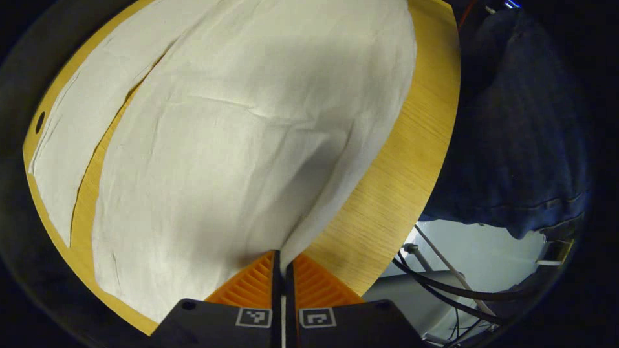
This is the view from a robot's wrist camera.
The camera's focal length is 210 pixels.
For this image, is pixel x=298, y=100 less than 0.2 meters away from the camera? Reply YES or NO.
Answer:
YES
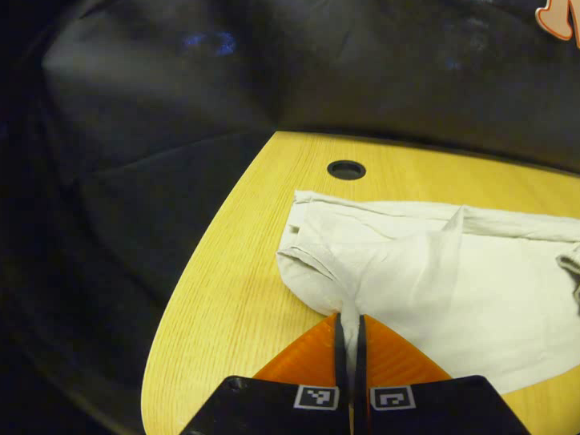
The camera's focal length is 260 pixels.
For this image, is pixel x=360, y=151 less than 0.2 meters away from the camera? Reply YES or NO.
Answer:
NO
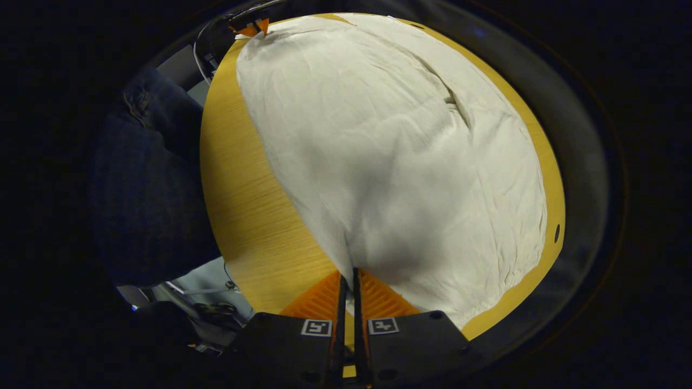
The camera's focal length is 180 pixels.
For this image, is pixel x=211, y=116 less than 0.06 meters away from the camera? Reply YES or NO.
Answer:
NO
